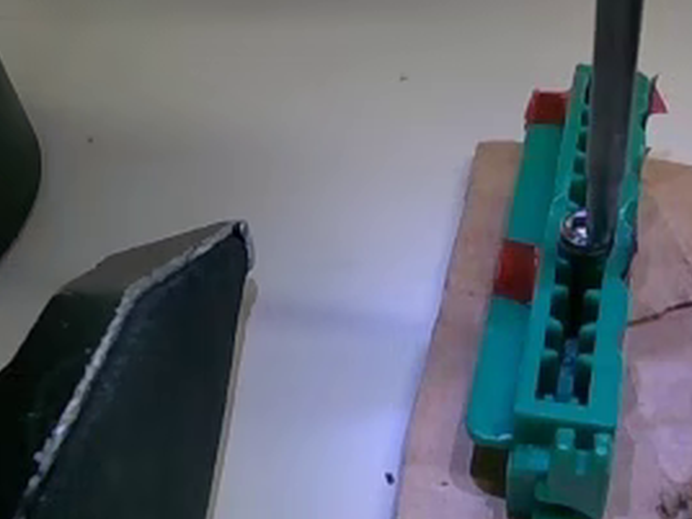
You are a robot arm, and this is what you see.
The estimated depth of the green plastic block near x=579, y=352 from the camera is 3.5 inches.
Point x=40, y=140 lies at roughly 5.2 inches from the camera.
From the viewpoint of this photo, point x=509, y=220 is 4.0 inches away.
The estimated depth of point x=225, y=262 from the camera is 3.9 inches.
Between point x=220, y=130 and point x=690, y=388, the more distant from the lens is point x=220, y=130.
